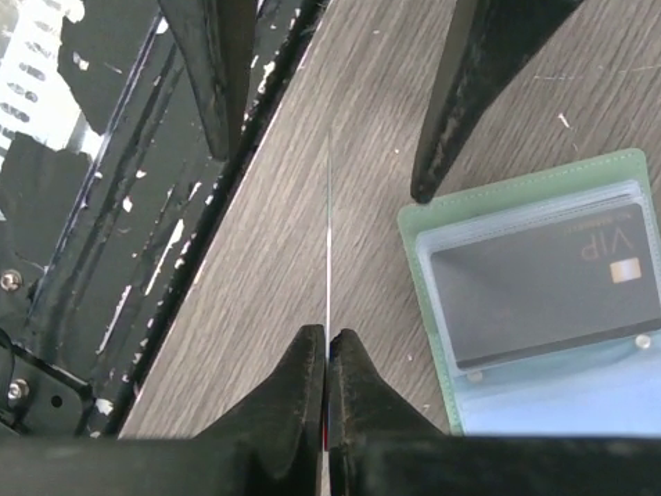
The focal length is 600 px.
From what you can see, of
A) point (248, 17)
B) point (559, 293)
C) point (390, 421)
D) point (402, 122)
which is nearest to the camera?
point (390, 421)

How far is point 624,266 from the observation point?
238 mm

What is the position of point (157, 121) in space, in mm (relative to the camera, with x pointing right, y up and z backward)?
(-82, 60, -288)

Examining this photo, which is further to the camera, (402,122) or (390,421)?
(402,122)

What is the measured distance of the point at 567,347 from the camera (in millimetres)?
246

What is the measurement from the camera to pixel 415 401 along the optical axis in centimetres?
27.1

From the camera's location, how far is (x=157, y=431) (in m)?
0.295

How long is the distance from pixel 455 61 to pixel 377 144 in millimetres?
132

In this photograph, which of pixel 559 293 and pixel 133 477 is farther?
pixel 559 293

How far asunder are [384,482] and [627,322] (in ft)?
0.785

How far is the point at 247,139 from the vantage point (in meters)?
0.283

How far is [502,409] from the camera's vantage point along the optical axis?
254 mm

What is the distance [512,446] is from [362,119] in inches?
9.71

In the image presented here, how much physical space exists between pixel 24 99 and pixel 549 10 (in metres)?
0.266

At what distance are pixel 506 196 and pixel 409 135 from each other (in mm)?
50

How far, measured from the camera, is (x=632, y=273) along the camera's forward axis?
0.782 feet

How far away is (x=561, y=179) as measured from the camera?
25.0cm

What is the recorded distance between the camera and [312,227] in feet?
0.908

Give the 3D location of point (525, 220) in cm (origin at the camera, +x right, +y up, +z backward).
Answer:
(8.0, 1.1, -24.5)

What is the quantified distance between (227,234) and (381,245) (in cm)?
7.3

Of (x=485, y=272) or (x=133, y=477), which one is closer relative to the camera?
(x=133, y=477)

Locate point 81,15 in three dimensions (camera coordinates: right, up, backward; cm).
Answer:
(-11.9, 11.0, -28.9)

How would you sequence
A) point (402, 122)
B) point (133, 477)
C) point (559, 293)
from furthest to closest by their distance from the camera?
point (402, 122), point (559, 293), point (133, 477)
